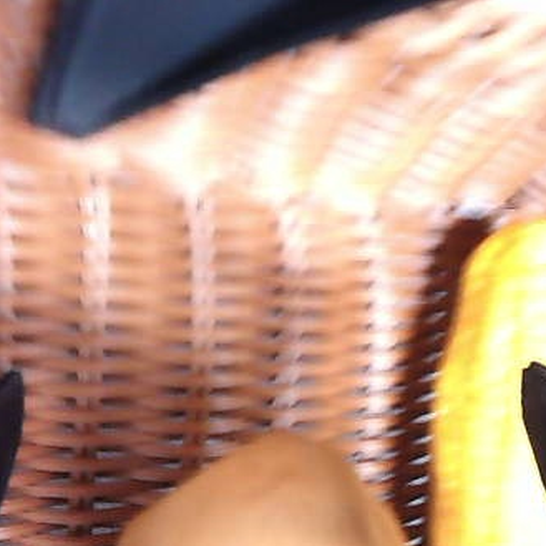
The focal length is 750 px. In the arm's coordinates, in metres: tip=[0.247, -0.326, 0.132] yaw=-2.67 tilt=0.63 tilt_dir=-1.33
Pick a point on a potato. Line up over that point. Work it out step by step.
Potato: pixel (264, 545)
Going straight down, the gripper lands at: (235, 405)
Offset right in the picture ≈ -0.003 m
Offset up in the picture ≈ -0.024 m
Picture right, in the arm's axes = (cos(yaw), sin(yaw)) = (cos(-2.67), sin(-2.67)) = (-0.891, -0.454)
Picture up, in the arm's axes = (-sin(yaw), cos(yaw)) = (0.454, -0.891)
Move = offset right × picture right + offset up × picture up = -0.003 × (-0.891, -0.454) + (-0.024) × (0.454, -0.891) = (-0.008, 0.023) m
Goal = tip + move = (0.247, -0.326) + (-0.008, 0.023) = (0.239, -0.303) m
Length of the move = √((-0.008)² + 0.023²) = 0.024 m
Already lined up (within 0.02 m)? 0.024 ≥ 0.02, so no
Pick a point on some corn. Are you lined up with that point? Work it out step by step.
Corn: pixel (530, 302)
Going straight down, the gripper lands at: (235, 405)
Offset right in the picture ≈ 0.078 m
Offset up in the picture ≈ 0.027 m
Picture right, in the arm's axes = (cos(yaw), sin(yaw)) = (cos(-2.67), sin(-2.67)) = (-0.891, -0.454)
Picture up, in the arm's axes = (-sin(yaw), cos(yaw)) = (0.454, -0.891)
Move = offset right × picture right + offset up × picture up = 0.078 × (-0.891, -0.454) + 0.027 × (0.454, -0.891) = (-0.057, -0.059) m
Goal = tip + move = (0.247, -0.326) + (-0.057, -0.059) = (0.190, -0.385) m
Length of the move = √((-0.057)² + (-0.059)²) = 0.082 m
Lined up (within 0.02 m)? 0.082 ≥ 0.02, so no
